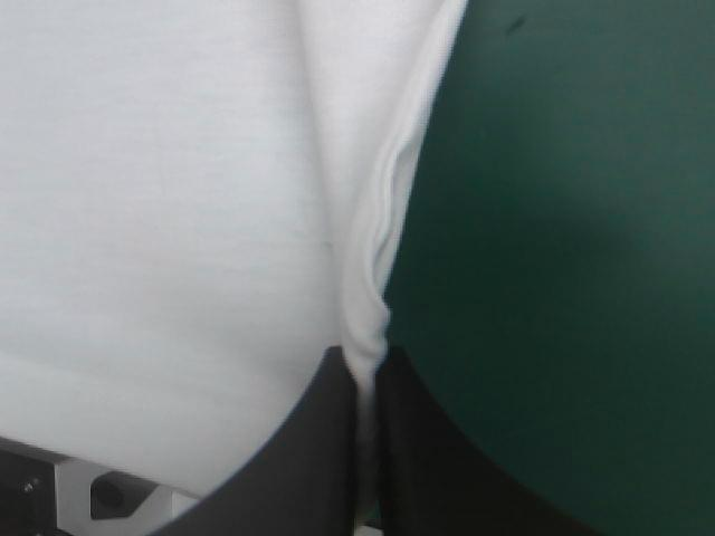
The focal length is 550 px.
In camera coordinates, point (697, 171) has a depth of 5.8 inches.
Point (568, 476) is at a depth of 6.9 inches.
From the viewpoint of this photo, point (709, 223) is 5.9 inches away.
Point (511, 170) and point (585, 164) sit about 0.8 inches from each other.
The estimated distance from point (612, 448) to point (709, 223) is 2.9 inches.
